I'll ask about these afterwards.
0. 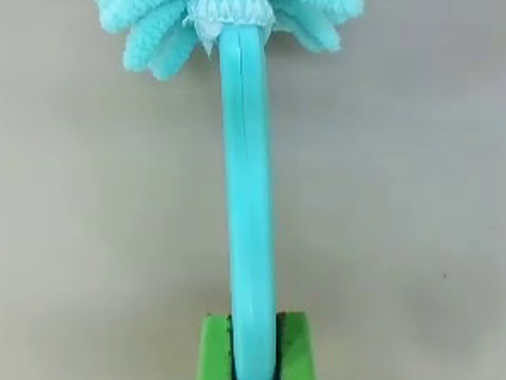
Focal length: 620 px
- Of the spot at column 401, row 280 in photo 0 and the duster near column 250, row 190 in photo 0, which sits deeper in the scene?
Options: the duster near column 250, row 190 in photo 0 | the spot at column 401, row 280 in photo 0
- the spot at column 401, row 280 in photo 0
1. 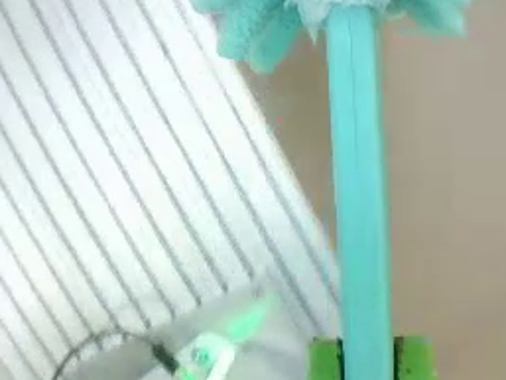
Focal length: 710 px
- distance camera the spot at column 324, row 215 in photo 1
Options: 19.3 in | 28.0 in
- 19.3 in
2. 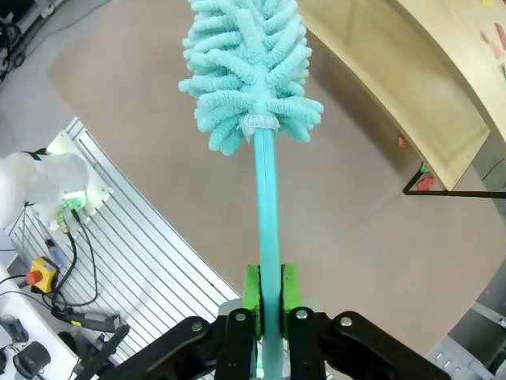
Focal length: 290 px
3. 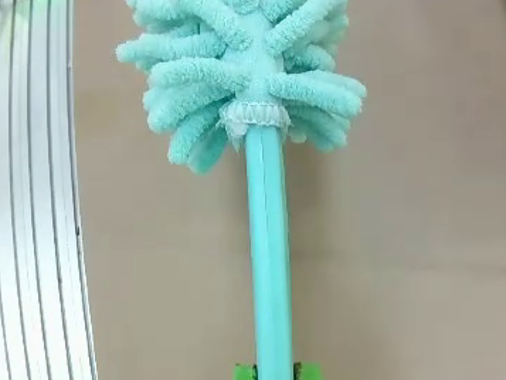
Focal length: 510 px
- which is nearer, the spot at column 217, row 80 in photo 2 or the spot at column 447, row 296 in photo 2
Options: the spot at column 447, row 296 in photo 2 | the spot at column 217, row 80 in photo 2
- the spot at column 217, row 80 in photo 2
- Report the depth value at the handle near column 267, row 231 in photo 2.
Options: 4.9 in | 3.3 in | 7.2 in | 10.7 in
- 4.9 in
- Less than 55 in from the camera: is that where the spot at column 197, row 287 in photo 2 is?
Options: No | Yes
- Yes
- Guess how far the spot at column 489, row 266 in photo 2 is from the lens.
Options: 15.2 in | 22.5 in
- 22.5 in
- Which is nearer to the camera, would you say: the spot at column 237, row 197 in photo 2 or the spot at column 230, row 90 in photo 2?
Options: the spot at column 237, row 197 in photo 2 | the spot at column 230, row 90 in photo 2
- the spot at column 230, row 90 in photo 2
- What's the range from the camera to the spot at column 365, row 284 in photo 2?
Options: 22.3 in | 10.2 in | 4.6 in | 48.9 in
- 22.3 in
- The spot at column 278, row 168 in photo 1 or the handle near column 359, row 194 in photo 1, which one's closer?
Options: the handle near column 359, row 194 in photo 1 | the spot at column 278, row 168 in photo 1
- the handle near column 359, row 194 in photo 1
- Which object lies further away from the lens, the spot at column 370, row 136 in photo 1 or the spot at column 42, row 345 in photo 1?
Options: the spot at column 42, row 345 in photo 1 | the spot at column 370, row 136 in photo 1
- the spot at column 42, row 345 in photo 1
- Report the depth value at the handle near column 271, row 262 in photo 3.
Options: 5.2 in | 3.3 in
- 5.2 in
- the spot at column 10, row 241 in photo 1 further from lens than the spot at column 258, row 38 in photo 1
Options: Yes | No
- Yes
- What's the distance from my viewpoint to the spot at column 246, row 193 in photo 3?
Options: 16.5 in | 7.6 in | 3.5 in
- 16.5 in
